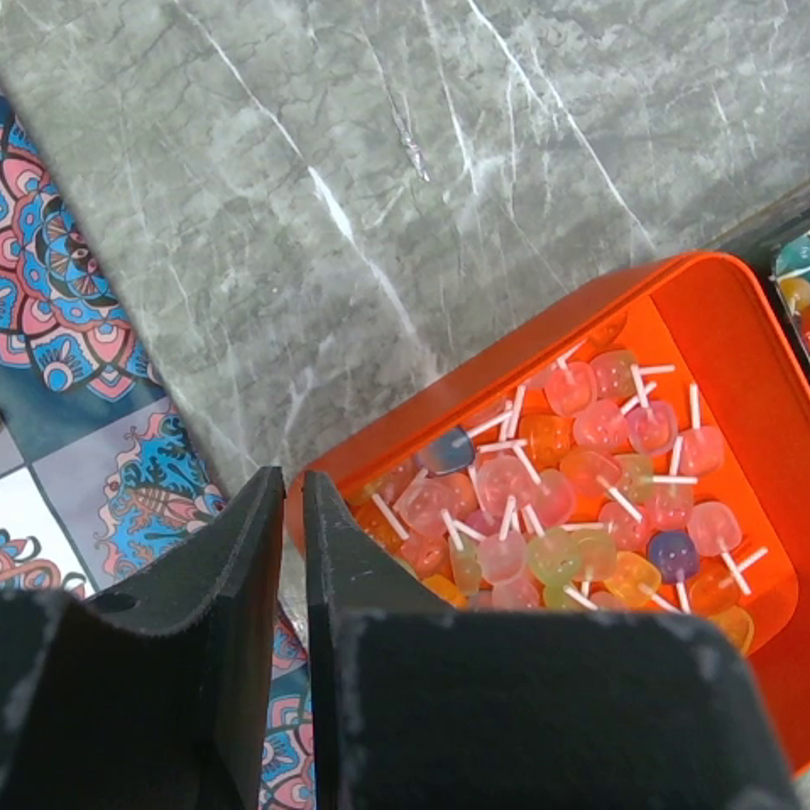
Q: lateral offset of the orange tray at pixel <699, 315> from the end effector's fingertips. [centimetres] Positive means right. +15.5
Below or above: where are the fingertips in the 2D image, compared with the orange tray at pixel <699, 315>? below
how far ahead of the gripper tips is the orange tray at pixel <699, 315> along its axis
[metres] 0.115
